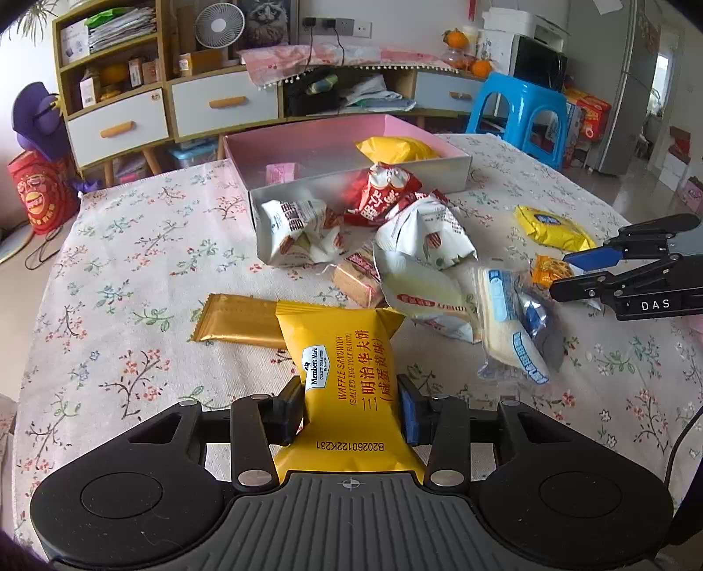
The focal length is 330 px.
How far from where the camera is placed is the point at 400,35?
3.714ft

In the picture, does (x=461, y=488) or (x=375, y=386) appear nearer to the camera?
(x=461, y=488)

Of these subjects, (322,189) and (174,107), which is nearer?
(322,189)

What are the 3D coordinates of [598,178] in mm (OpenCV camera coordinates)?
(1596, -810, 1568)

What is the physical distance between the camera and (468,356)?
201 mm

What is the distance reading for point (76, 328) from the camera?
198 mm

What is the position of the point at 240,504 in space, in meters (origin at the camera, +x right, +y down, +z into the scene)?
(-0.021, 0.038, 0.051)

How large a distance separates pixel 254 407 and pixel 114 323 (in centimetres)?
19.2

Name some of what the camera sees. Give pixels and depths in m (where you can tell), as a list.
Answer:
- blue stool [523,114]: 0.931 m
- open pink-lined box [352,187]: 0.295 m
- clear-wrapped sandwich [512,325]
- yellow waffle sandwich packet [347,352]: 0.134 m
- gold bar [240,319]: 0.205 m

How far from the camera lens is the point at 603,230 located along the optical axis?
0.344 meters

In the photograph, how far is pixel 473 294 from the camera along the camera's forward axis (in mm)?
232

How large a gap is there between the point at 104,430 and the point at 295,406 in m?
0.144

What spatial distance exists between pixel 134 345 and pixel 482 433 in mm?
220

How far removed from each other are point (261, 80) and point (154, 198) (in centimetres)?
81.9

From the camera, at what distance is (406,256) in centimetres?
21.8

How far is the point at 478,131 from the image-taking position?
124.0 centimetres

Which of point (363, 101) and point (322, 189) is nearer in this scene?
point (322, 189)

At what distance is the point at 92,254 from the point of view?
26.5 cm
